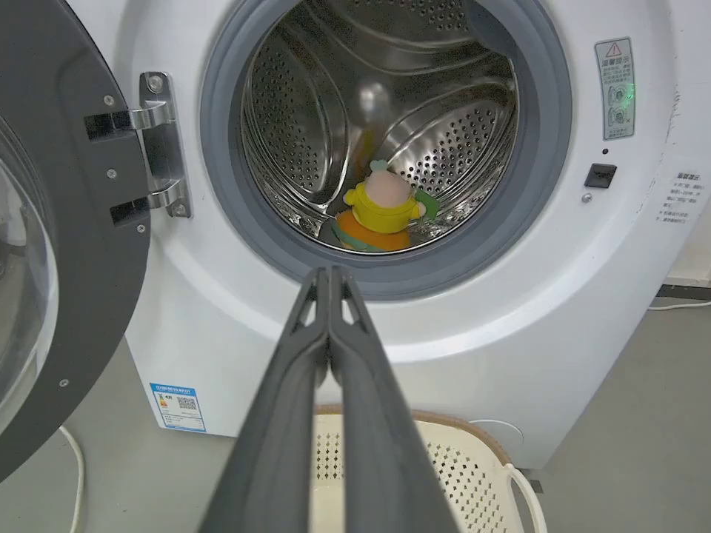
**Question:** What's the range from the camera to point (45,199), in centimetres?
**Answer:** ~25.1cm.

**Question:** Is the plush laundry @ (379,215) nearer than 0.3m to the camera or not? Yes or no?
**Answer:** No.

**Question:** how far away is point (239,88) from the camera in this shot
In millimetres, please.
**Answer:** ~321mm.

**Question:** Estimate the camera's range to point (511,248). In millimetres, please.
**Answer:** ~388mm.

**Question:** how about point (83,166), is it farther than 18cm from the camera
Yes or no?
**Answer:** Yes.

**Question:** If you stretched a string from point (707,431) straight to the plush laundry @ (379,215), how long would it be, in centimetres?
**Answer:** ~73.4cm.

